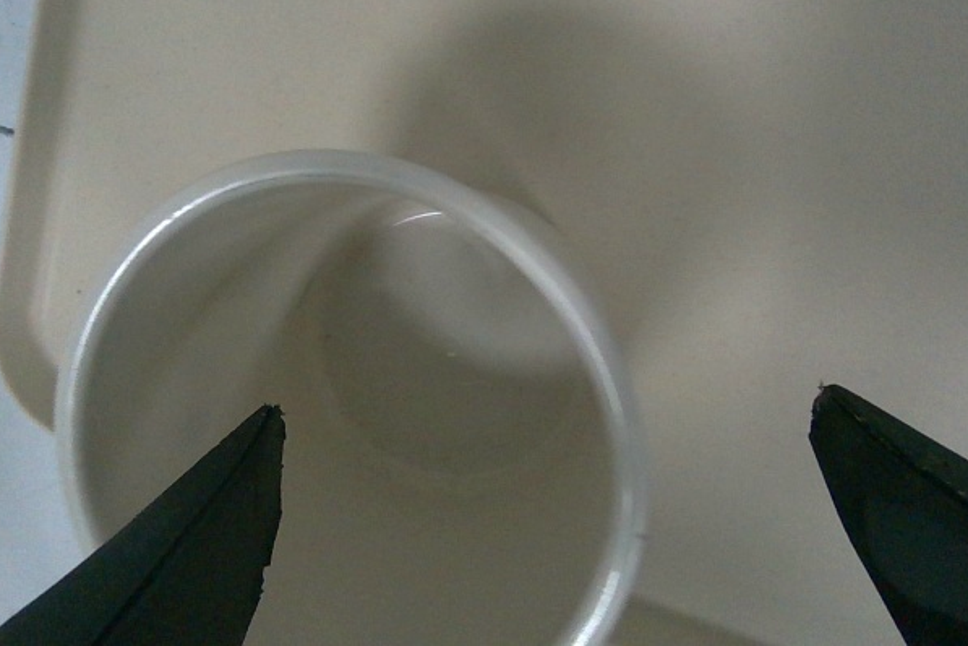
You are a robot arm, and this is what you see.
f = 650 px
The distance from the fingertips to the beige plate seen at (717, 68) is 0.11 m.
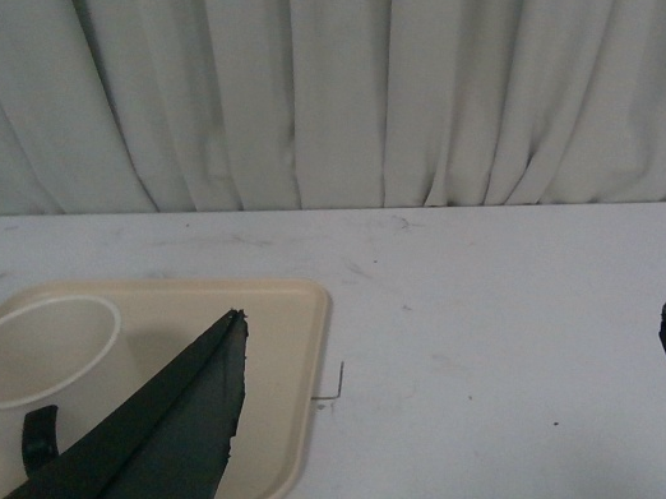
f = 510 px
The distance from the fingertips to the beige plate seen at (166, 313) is 0.45 m.
